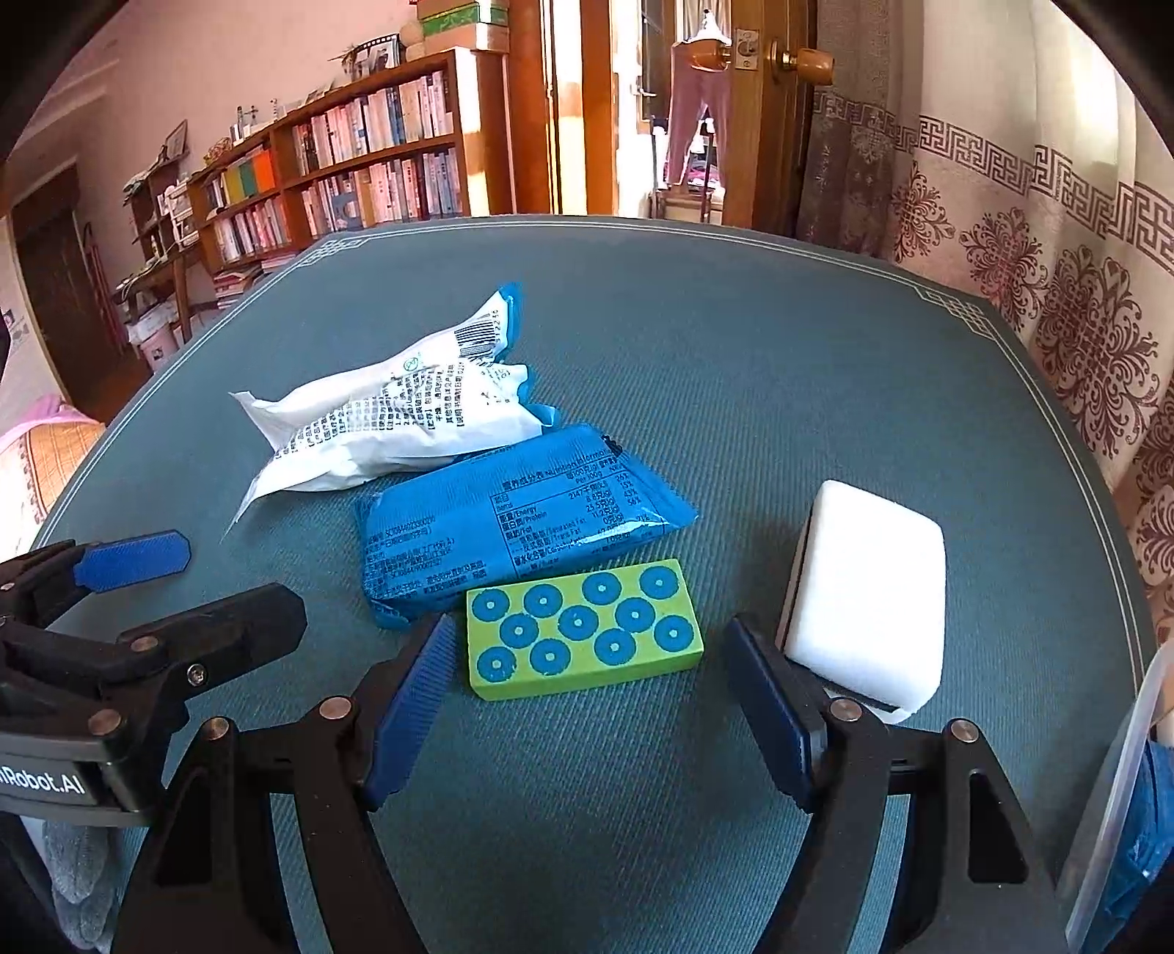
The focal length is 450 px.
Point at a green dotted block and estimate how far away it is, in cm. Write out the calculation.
Pixel: (585, 630)
Edge pixels: (469, 648), (694, 613)
Apparent size = sqrt((694 - 469)^2 + (648 - 613)^2) = 228 px
True size: about 5.9 cm
Distance = focal length * true size / apparent size = 450 * 5.9 / 228 = 11.6 cm
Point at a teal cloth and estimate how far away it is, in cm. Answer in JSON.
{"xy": [760, 369], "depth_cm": 20.3}
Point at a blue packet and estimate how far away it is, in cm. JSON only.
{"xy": [560, 501], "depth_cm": 13.1}
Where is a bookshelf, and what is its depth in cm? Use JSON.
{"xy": [475, 187], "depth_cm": 96.7}
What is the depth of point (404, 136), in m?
0.906
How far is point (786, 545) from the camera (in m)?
0.141
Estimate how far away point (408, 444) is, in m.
0.142
